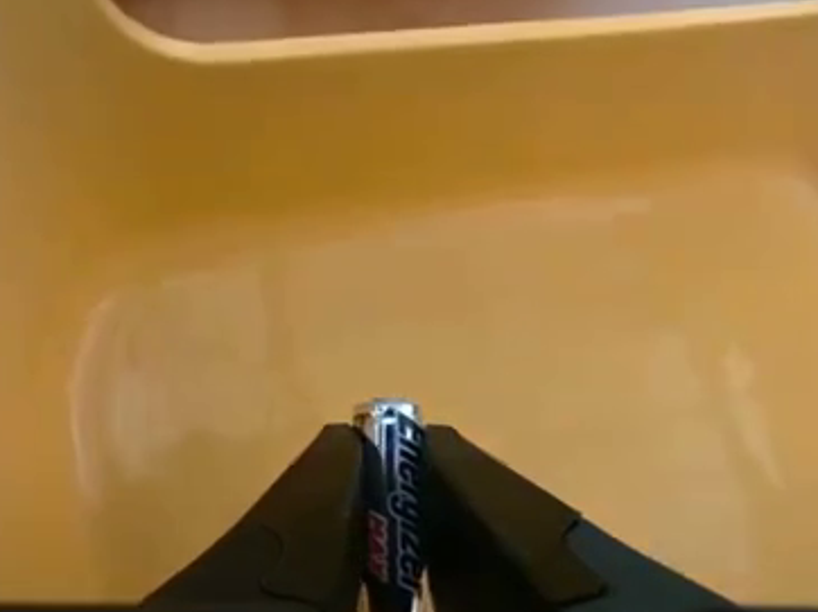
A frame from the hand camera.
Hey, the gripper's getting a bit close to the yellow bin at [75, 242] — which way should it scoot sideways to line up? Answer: left
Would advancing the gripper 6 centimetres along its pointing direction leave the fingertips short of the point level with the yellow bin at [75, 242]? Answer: no
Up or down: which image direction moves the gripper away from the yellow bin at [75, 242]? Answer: down
